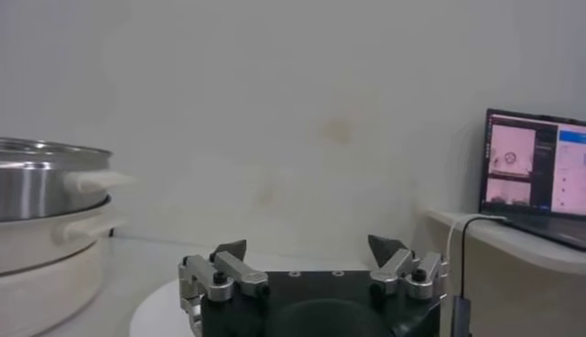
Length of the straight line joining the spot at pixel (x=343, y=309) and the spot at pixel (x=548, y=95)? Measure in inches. My estimate is 37.1 in.
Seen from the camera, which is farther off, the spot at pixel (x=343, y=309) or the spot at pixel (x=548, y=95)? That would be the spot at pixel (x=548, y=95).
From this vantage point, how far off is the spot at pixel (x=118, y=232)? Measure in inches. 28.7 in.
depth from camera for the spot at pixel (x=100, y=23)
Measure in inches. Roughly 28.1 in.
